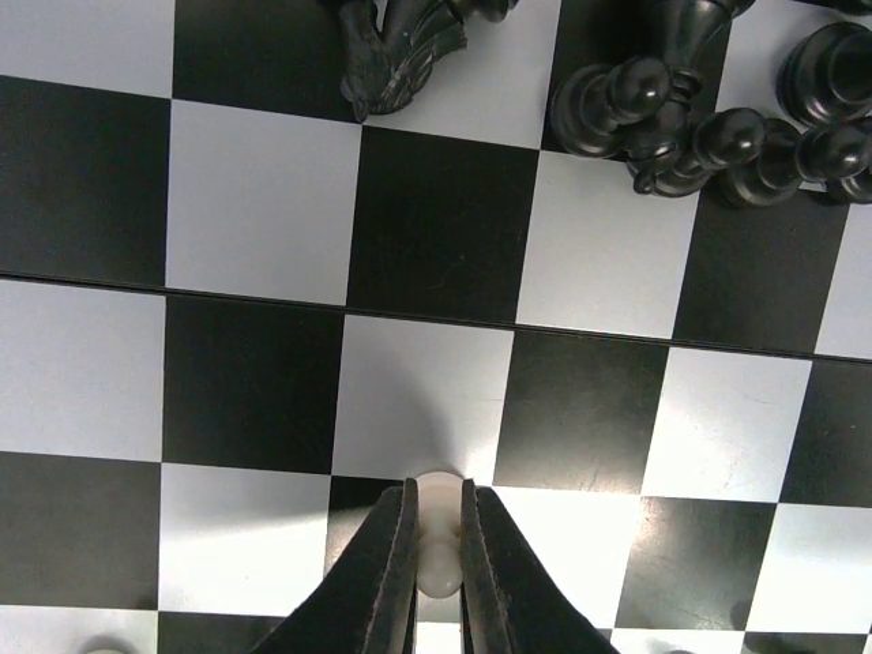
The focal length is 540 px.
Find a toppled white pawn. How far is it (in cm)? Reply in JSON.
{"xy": [440, 575], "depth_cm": 8.5}
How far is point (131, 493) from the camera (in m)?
0.099
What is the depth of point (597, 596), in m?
0.113
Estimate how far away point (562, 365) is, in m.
0.103
